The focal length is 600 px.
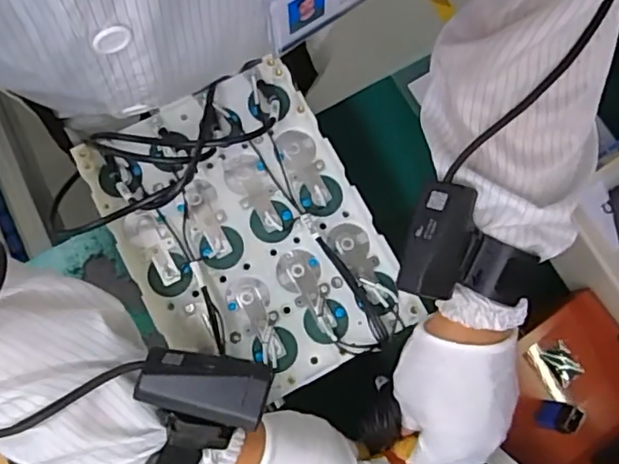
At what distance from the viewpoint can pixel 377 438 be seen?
42.4cm

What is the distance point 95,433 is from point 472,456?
0.23m

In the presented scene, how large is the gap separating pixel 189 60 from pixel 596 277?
1.215 feet

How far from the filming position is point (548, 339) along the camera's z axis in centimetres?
52.0

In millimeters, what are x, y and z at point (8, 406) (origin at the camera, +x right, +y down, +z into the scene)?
(-149, 87, 296)

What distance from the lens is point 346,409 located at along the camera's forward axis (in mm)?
473

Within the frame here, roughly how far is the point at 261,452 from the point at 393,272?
0.530 feet

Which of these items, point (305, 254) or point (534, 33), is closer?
point (534, 33)

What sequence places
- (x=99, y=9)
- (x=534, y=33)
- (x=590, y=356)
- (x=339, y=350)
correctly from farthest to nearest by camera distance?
(x=590, y=356)
(x=339, y=350)
(x=534, y=33)
(x=99, y=9)

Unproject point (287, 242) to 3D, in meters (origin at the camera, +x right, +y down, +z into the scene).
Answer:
(-0.016, 0.008, 0.450)

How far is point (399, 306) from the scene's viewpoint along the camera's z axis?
0.44 metres

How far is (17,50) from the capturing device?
11.56 inches

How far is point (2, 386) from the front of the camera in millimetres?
291

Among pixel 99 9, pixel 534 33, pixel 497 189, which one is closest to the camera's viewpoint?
pixel 99 9

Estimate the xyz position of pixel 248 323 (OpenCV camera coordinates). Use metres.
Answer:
(-0.045, 0.067, 0.438)

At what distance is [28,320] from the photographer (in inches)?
11.84

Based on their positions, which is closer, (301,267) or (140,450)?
(140,450)

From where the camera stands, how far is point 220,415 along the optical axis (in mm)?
322

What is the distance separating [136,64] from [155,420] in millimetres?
200

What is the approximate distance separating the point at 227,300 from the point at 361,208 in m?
0.12

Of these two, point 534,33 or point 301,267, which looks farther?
point 301,267

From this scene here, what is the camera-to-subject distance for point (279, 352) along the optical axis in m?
0.43
